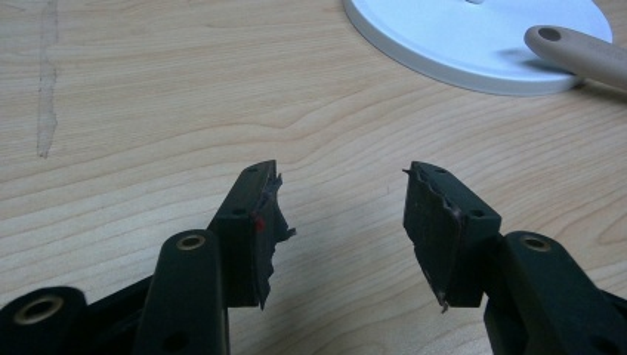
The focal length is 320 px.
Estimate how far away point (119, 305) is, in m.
0.064
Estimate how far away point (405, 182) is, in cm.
16.2
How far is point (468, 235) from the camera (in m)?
0.072
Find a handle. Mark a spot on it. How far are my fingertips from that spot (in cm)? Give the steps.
Where the fingertips would meet: pixel (342, 196), depth ≈ 11.2 cm
Handle: pixel (584, 55), depth ≈ 19.3 cm
Forward = object depth - fingertip depth = 19.3 - 11.2 = 8.1 cm
Right of the fingertips ≈ 15.5 cm
Down from the fingertips ≈ -8.1 cm
Straight-line distance = √(forward² + right² + down²) = √(8.1² + 15.5² + (-8.1)²) = 19.3 cm
